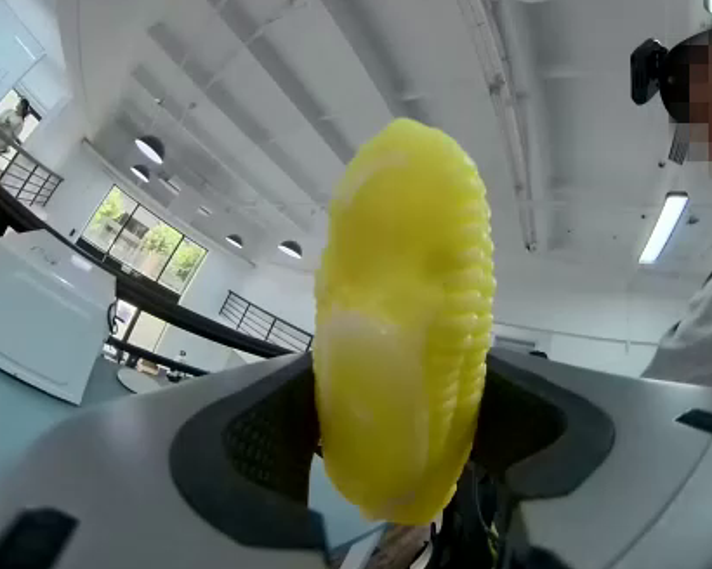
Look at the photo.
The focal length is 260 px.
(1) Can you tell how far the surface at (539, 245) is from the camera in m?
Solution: Approximately 3.35 m.
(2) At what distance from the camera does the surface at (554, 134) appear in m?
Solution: The surface at (554, 134) sits about 1.76 m away.
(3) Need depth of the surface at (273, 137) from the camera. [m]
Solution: Around 4.08 m.
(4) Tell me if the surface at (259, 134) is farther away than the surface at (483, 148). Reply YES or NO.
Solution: YES
